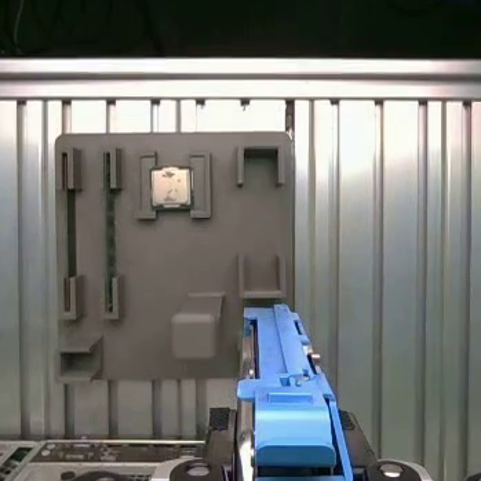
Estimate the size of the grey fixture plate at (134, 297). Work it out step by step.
Real size ≈ 21.3 cm
Edge pixels: (174, 133), (176, 377)
Apparent size = √((176 - 174)² + (377 - 133)²) = 244 px
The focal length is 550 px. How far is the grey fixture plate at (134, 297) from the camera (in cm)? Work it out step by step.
Distance = focal length · real size / apparent size = 550 · 21.3 / 244 = 48.0 cm
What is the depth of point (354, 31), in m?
1.29
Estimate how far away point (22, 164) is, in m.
0.48
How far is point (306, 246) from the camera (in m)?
0.48
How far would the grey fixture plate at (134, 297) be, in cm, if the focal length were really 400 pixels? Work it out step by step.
Distance = focal length · real size / apparent size = 400 · 21.3 / 244 = 34.9 cm
